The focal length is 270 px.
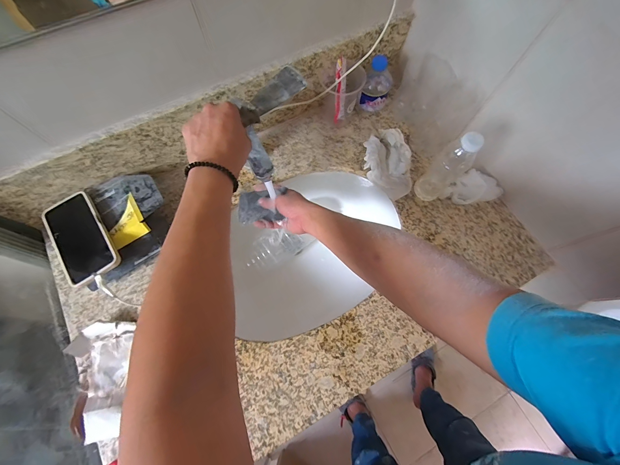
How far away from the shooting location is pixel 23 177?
0.453 m

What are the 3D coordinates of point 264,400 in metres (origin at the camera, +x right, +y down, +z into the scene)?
(-0.080, 0.294, 0.472)

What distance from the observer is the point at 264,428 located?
0.458m

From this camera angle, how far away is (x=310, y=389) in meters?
0.478

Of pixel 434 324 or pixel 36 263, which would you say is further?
pixel 36 263

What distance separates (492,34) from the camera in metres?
0.454

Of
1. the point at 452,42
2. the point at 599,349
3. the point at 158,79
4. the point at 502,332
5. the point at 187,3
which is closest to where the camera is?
the point at 599,349

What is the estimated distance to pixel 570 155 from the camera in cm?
45.0

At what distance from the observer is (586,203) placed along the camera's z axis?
48.0 centimetres

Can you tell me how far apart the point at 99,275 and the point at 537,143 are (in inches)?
31.26

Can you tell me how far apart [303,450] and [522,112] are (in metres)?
1.362

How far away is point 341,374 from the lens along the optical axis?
0.485m

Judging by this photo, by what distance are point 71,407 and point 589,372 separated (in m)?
0.676

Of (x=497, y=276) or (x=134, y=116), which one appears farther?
(x=497, y=276)

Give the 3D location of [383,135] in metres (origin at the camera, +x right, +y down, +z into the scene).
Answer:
(0.166, -0.220, 0.613)

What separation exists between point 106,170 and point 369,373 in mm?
629

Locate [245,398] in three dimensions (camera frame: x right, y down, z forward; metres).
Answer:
(-0.114, 0.292, 0.474)

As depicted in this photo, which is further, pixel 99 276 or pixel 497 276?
pixel 497 276

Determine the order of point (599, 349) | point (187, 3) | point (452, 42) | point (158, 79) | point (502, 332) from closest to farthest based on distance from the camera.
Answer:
point (599, 349) → point (502, 332) → point (187, 3) → point (158, 79) → point (452, 42)

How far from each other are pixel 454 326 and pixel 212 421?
8.67 inches

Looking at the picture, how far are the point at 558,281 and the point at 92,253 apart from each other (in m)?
1.055

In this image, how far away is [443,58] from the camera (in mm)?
560

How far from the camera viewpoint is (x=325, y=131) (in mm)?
657
